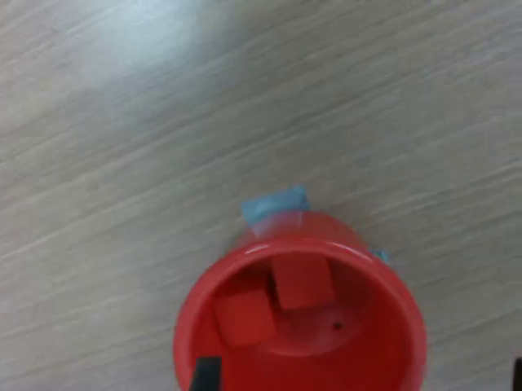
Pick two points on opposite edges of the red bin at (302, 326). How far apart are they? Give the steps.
Actual size ≈ 8.5 cm
Opposite edges: (185, 300), (413, 300)
Apparent size = 413 − 185 = 228 px
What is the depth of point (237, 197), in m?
0.254
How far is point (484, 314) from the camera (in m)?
0.259
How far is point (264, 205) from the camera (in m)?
0.254
